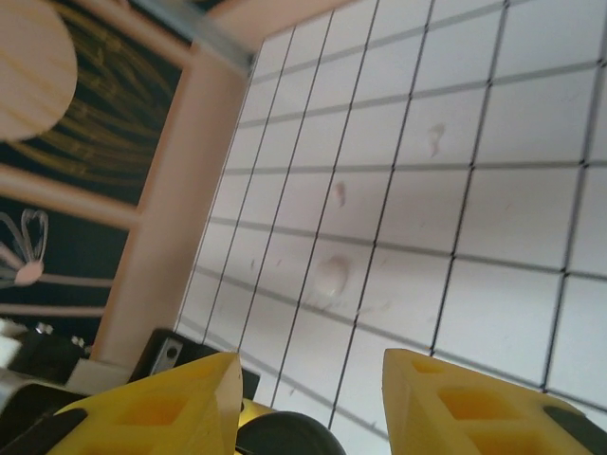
The range from the camera to the surface at (305, 353) is 492 millimeters.
The depth of the surface at (353, 304) is 462 millimeters.
Straight-line distance, the surface at (459, 265) to the surface at (422, 46): 303 millimeters.
The camera is separated from the surface at (489, 147) by 397 millimeters.
In camera coordinates, the surface at (524, 393) has a depth of 67 millimeters.
In camera coordinates, the surface at (422, 46) has a depth of 497 millimeters.
Relative to the camera, the surface at (444, 199) sits at a depth of 417 millimeters.
From the lens, the surface at (459, 265) is about 385 millimeters away.
